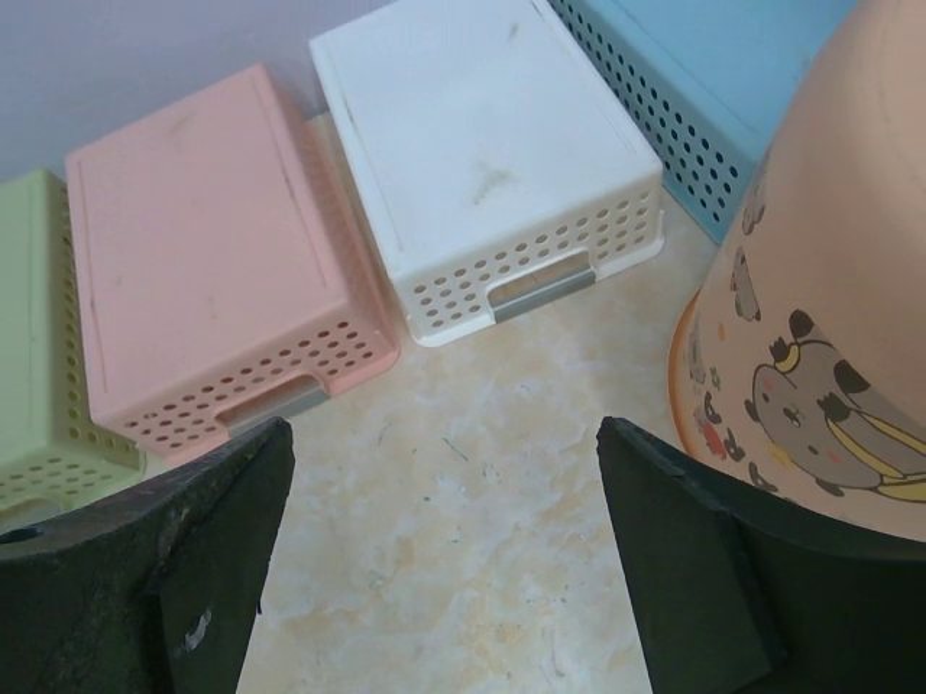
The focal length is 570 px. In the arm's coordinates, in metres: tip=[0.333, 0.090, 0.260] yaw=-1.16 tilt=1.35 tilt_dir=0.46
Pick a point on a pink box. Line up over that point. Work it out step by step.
Pink box: pixel (233, 304)
Where the gripper would land: (538, 551)
Gap right in the picture ≈ -0.186 m
Gap up in the picture ≈ 0.153 m
Picture right, in the arm's axes = (cos(yaw), sin(yaw)) = (cos(-1.16), sin(-1.16)) = (0.399, -0.917)
Picture up, in the arm's axes = (-sin(yaw), cos(yaw)) = (0.917, 0.399)
Move = gap right · picture right + gap up · picture up = -0.186 · (0.399, -0.917) + 0.153 · (0.917, 0.399) = (0.066, 0.232) m
New position = tip + move = (0.333, 0.090) + (0.066, 0.232) = (0.399, 0.322) m
Distance to move = √(0.066² + 0.232²) = 0.241 m
Lined up before moving (within 0.02 m)? 0.241 ≥ 0.02, so no
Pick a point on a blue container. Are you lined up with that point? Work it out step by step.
Blue container: pixel (705, 73)
Where the gripper would land: (538, 551)
Gap right in the picture ≈ 0.141 m
Gap up in the picture ≈ 0.291 m
Picture right, in the arm's axes = (cos(yaw), sin(yaw)) = (cos(-1.16), sin(-1.16)) = (0.399, -0.917)
Picture up, in the arm's axes = (-sin(yaw), cos(yaw)) = (0.917, 0.399)
Move = gap right · picture right + gap up · picture up = 0.141 · (0.399, -0.917) + 0.291 · (0.917, 0.399) = (0.323, -0.013) m
New position = tip + move = (0.333, 0.090) + (0.323, -0.013) = (0.656, 0.077) m
Distance to move = √(0.323² + (-0.013)²) = 0.323 m
Lined up (within 0.02 m)? 0.323 ≥ 0.02, so no
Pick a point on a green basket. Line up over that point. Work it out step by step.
Green basket: pixel (62, 463)
Where the gripper would land: (538, 551)
Gap right in the picture ≈ -0.319 m
Gap up in the picture ≈ 0.058 m
Picture right, in the arm's axes = (cos(yaw), sin(yaw)) = (cos(-1.16), sin(-1.16)) = (0.399, -0.917)
Picture up, in the arm's axes = (-sin(yaw), cos(yaw)) = (0.917, 0.399)
Move = gap right · picture right + gap up · picture up = -0.319 · (0.399, -0.917) + 0.058 · (0.917, 0.399) = (-0.074, 0.316) m
New position = tip + move = (0.333, 0.090) + (-0.074, 0.316) = (0.259, 0.406) m
Distance to move = √((-0.074)² + 0.316²) = 0.325 m
Lined up before moving (within 0.02 m)? 0.325 ≥ 0.02, so no
